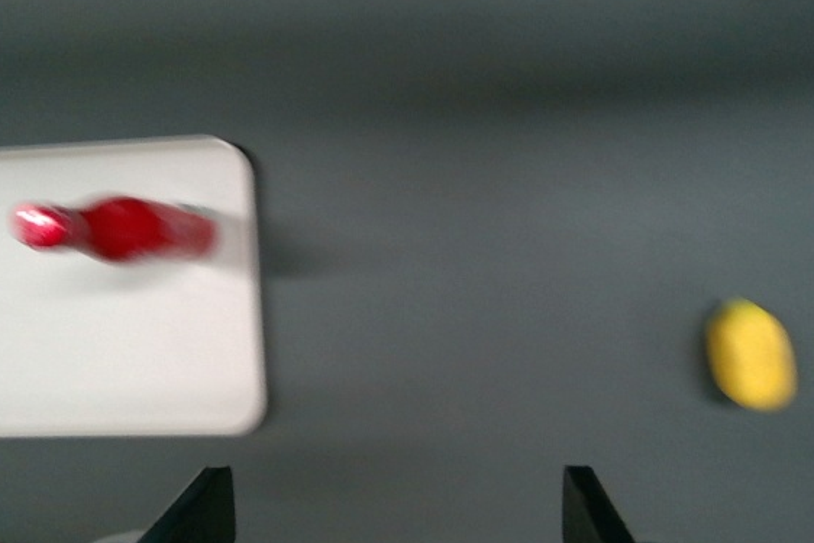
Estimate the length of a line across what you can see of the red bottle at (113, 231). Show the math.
Physical span ≈ 4.0 cm
Edges: (113, 197), (113, 261)
Apparent span = 261 - 197 = 64 px
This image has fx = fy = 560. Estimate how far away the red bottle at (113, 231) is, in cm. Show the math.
Depth = focal length * physical span / apparent span = 560 * 4.0 / 64 = 35.0 cm
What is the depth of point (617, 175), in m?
0.479
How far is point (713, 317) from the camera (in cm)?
48.1
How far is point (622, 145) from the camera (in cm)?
47.7
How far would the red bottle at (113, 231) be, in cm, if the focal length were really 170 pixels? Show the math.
Depth = focal length * physical span / apparent span = 170 * 4.0 / 64 = 10.6 cm
